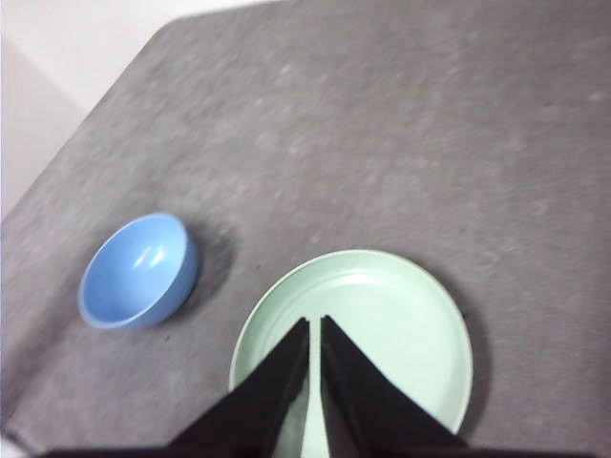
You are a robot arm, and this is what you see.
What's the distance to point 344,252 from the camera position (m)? 0.39
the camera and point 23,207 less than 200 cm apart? Yes.
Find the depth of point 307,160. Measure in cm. 53
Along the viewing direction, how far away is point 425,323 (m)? 0.36
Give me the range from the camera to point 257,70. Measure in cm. 69
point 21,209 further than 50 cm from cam Yes.
